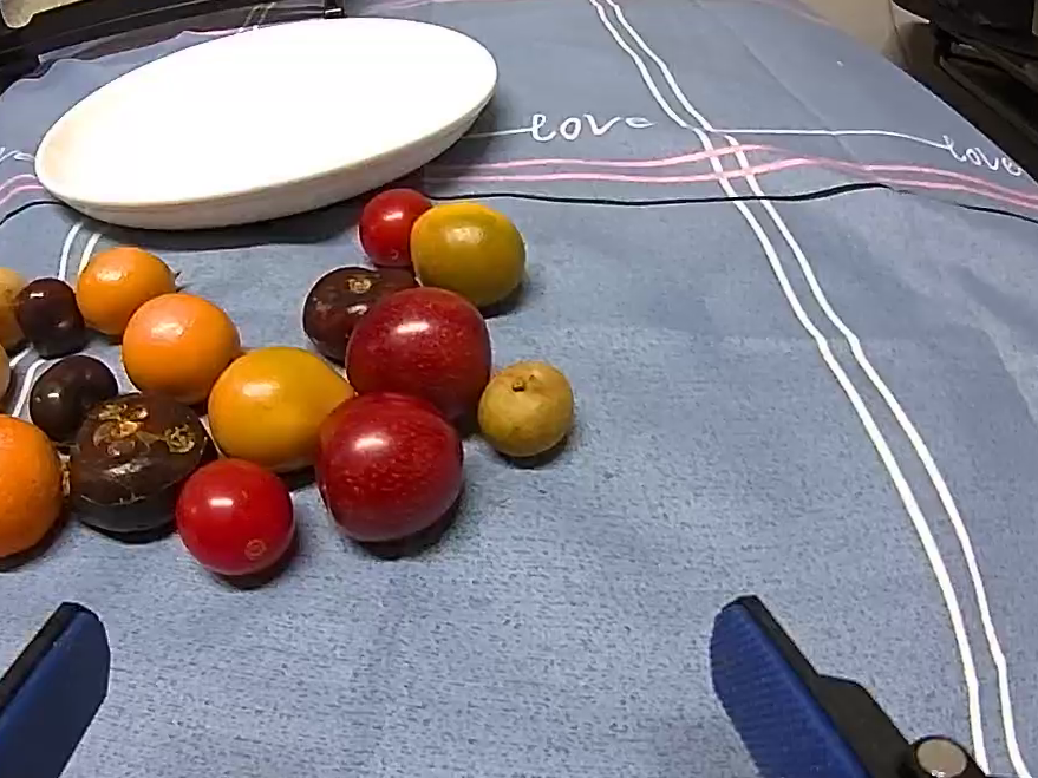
Between the white plate @ (274, 122) and the red tomato @ (234, 516), the one closer to the camera is the red tomato.
The width of the red tomato @ (234, 516) is 3.0 centimetres.
